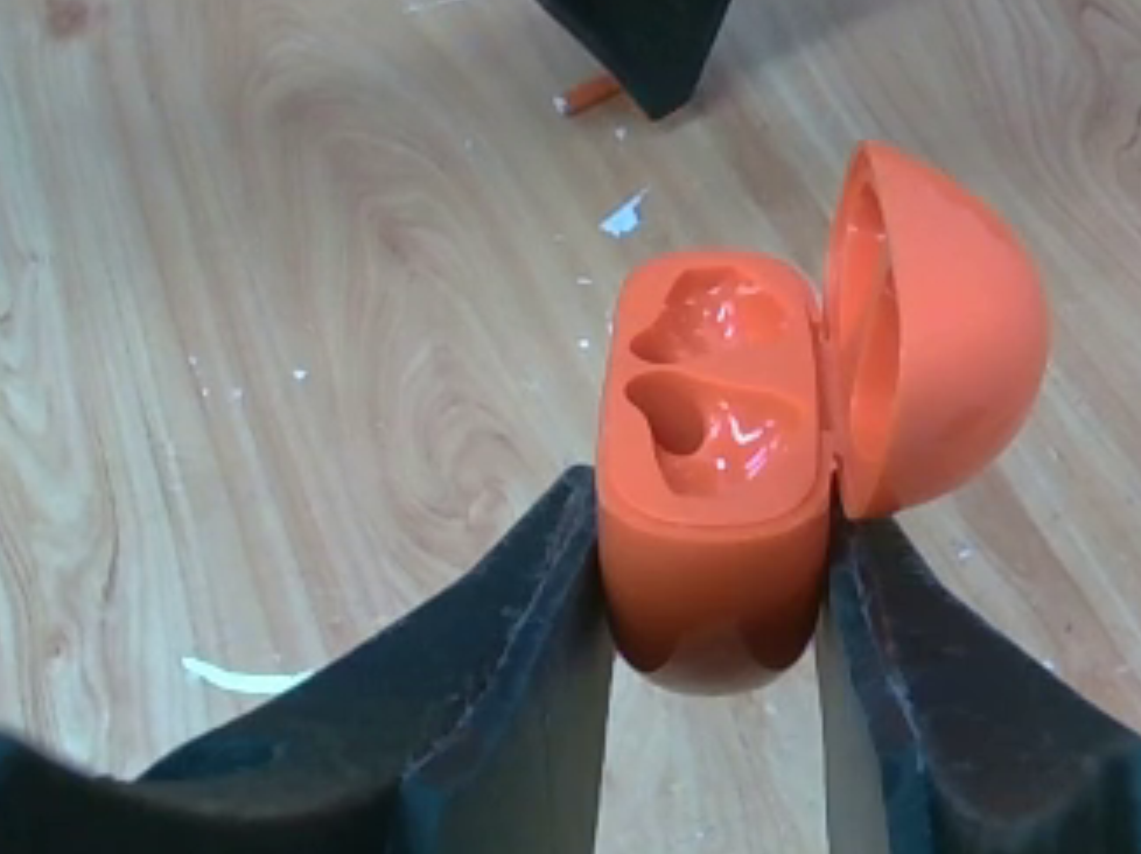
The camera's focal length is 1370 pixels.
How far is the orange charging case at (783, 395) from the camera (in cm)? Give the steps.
True span ≈ 4.6 cm
Edge pixels: (602, 580), (975, 201)
Apparent span = sqrt((975 - 602)^2 + (580 - 201)^2) = 532 px
Distance from the camera = focal length * true span / apparent span = 1370 * 4.6 / 532 = 11.8 cm
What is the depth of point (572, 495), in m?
0.136
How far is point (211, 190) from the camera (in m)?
0.346
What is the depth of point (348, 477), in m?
0.304
